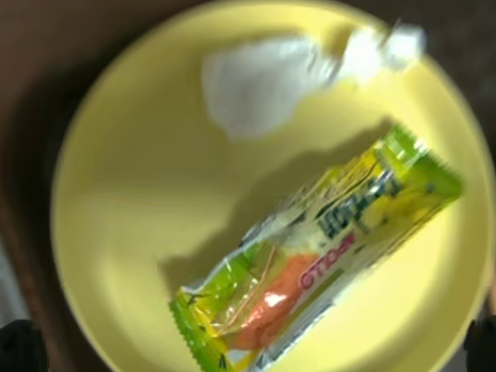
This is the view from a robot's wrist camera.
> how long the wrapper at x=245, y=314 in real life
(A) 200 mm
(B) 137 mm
B
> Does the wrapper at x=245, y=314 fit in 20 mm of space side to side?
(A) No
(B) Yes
A
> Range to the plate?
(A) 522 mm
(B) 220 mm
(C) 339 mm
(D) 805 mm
B
